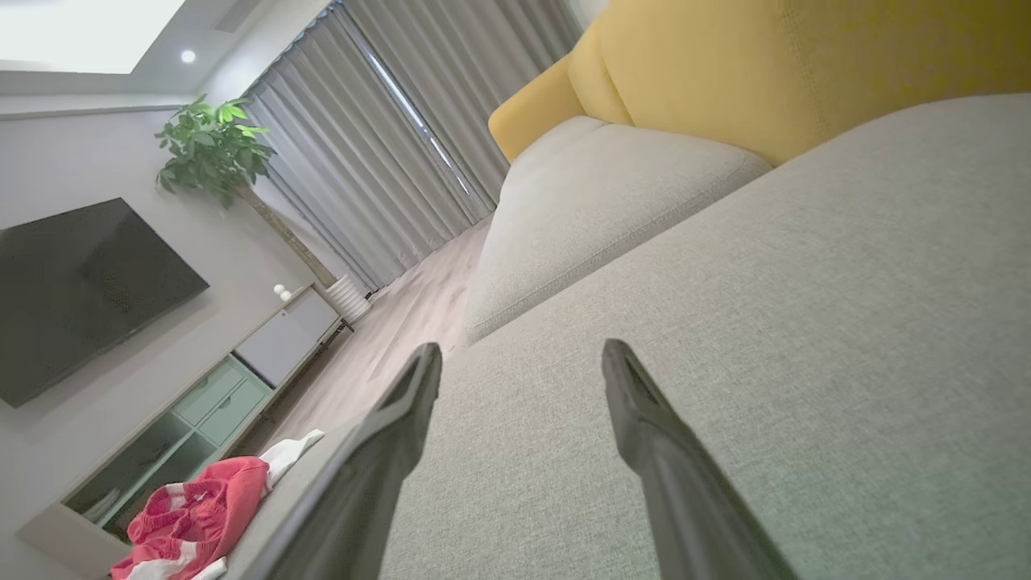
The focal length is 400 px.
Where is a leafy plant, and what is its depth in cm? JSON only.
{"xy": [213, 150], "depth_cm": 270.1}
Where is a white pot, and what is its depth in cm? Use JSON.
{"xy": [349, 296], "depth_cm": 338.5}
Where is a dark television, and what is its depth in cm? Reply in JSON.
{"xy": [81, 291], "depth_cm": 192.9}
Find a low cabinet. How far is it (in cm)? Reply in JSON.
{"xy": [267, 354], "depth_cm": 237.6}
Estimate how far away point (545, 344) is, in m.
0.367
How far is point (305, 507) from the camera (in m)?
0.063
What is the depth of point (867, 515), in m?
0.144
